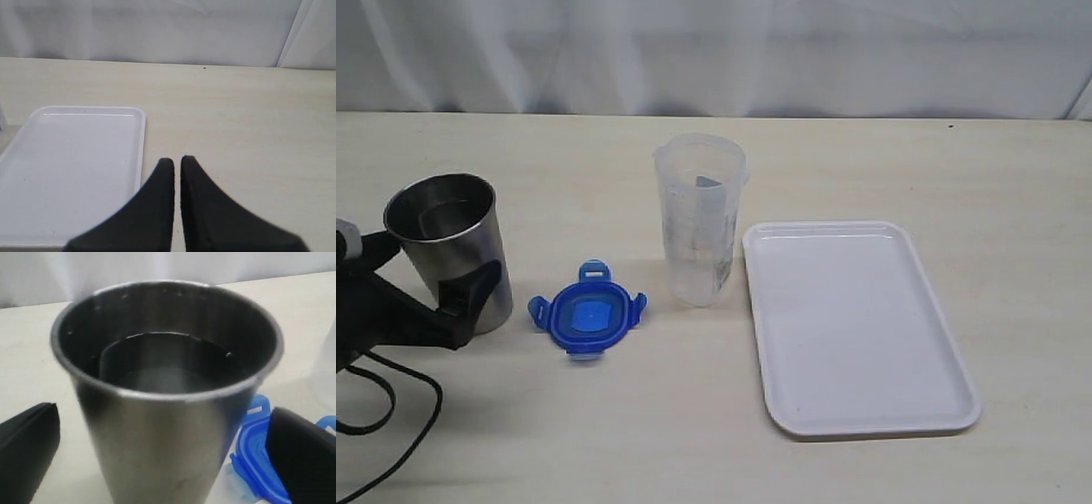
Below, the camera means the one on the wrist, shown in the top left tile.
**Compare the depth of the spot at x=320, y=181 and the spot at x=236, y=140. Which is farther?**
the spot at x=236, y=140

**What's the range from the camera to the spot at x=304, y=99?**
approximately 50.4 centimetres

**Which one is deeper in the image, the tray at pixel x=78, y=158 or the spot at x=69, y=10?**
the spot at x=69, y=10

